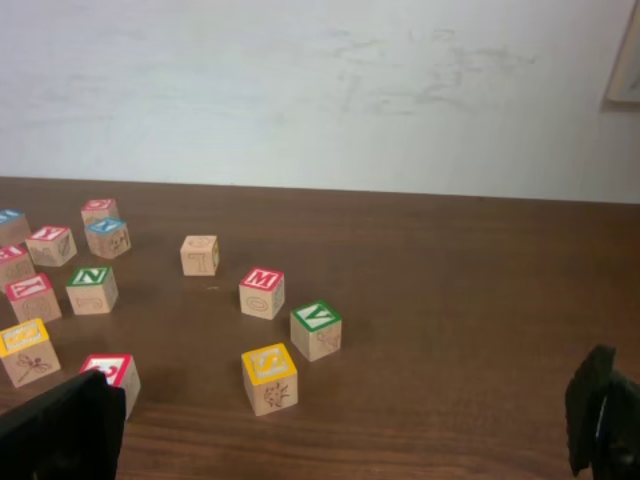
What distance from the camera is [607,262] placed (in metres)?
0.47

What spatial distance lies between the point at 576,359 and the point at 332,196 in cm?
36.1

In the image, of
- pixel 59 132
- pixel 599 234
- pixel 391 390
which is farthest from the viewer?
pixel 59 132

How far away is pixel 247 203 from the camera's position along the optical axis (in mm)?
581

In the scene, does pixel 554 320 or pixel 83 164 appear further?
pixel 83 164

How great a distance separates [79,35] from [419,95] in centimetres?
43.8

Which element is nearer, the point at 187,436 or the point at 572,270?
the point at 187,436

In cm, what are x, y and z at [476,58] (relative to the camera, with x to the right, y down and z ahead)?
(19.2, -22.4, 52.7)

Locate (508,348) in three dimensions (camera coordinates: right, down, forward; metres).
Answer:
(0.154, 0.089, 0.351)

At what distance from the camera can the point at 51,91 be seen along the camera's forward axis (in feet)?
1.90

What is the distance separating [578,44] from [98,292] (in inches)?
23.15

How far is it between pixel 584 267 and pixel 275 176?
40.3 centimetres

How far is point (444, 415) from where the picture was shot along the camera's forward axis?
0.962 feet

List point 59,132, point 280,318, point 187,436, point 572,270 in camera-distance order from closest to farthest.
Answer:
point 187,436, point 280,318, point 572,270, point 59,132

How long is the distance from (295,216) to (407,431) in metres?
0.32

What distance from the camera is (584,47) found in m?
0.51

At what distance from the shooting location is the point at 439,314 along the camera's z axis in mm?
388

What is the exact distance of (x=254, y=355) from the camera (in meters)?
0.30

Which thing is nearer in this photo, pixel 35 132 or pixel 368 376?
pixel 368 376

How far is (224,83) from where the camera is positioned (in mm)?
562

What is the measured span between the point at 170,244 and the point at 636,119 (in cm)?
60.1

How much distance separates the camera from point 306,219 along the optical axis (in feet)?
1.79

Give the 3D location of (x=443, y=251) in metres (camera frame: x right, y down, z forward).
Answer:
(0.139, 0.013, 0.486)
